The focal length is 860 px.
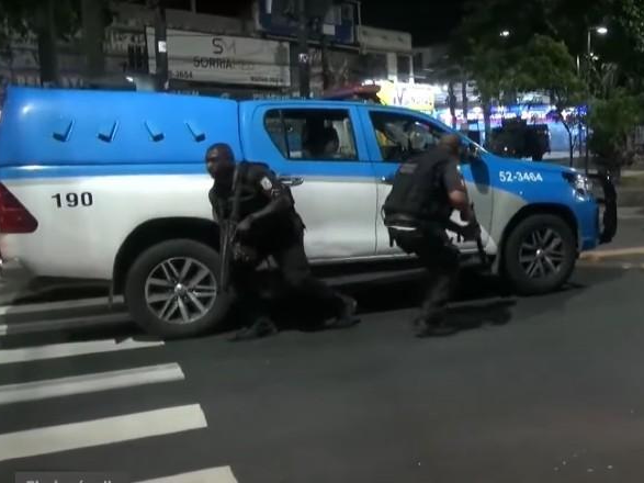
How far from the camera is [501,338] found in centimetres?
685

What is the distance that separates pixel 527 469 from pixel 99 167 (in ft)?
13.6

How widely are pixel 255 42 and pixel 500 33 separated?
8.53m

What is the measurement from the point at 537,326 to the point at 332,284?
2.23m

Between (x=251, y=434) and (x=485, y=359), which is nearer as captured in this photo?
(x=251, y=434)

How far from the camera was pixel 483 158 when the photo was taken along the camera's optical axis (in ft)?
25.9

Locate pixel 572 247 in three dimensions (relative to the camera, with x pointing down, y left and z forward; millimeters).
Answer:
(58, -2410, 8316)

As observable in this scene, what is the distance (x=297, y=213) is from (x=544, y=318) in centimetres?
232

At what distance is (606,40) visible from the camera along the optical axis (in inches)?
930

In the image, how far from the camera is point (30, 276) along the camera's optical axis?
6.72m

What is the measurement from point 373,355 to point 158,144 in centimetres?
245

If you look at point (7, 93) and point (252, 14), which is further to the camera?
point (252, 14)

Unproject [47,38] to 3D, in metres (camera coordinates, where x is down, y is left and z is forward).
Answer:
(-3.37, 4.57, 14.39)

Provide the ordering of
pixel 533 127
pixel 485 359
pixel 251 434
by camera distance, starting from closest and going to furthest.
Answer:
pixel 251 434
pixel 485 359
pixel 533 127

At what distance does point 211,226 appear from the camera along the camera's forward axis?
719 centimetres

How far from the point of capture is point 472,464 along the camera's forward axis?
4.35 metres

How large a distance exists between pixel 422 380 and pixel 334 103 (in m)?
2.87

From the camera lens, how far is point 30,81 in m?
23.9

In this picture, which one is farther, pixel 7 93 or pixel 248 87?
pixel 248 87

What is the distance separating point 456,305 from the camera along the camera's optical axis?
816cm

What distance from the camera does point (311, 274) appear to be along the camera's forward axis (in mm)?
7008

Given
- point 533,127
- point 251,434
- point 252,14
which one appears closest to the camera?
point 251,434

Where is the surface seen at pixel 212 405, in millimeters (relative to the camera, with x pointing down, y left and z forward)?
(1029, 688, 5419)
